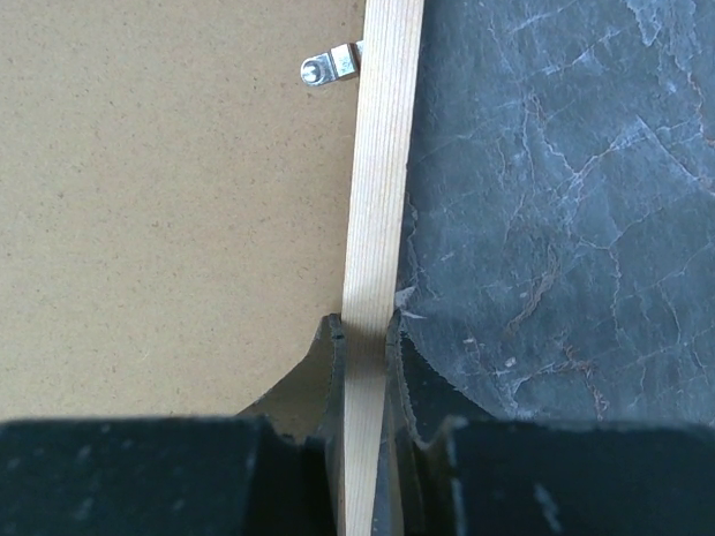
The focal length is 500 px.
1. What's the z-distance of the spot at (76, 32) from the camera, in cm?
Roughly 14.4 cm from the viewpoint.
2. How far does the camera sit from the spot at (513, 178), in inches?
Roughly 6.0 in.
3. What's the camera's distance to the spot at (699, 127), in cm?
14.5 cm, roughly.
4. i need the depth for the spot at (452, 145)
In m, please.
Somewhere near 0.151 m.
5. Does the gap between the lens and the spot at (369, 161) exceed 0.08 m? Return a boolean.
true
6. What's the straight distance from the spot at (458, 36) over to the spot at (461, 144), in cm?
Just about 3.1 cm.
